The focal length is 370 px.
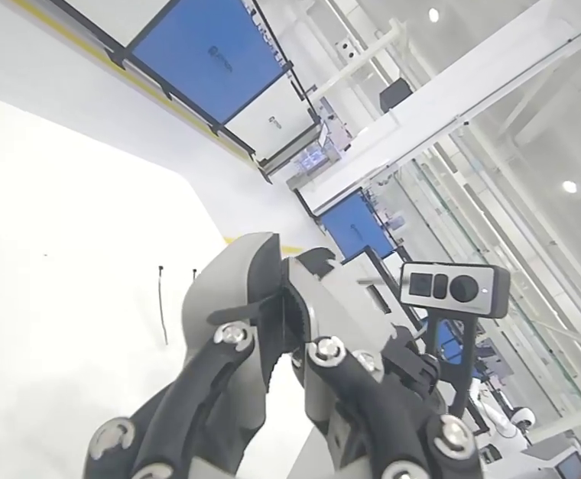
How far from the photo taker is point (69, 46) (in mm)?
1749

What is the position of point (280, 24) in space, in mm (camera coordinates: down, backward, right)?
(-2990, -4991, -139)

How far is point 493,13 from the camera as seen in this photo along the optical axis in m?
3.374

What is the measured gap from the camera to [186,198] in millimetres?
705

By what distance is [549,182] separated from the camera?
13.101 feet

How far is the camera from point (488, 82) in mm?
2833

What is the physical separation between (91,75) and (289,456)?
1.999m

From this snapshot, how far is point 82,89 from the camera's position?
5.349 ft

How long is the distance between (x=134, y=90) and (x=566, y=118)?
12.312 ft

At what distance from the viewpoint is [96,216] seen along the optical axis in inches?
17.37

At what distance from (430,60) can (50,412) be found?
5.317 metres

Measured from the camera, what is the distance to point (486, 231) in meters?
5.014

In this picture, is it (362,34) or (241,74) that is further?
(362,34)

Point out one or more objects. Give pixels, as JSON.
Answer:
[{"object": "zip tie", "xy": [235, 311]}, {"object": "spare ties", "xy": [160, 294]}]

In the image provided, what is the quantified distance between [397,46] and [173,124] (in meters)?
3.513

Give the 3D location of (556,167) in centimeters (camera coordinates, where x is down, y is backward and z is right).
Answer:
(-75.8, -377.1, 281.6)

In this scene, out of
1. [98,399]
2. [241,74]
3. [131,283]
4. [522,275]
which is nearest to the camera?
[98,399]

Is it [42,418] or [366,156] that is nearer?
[42,418]
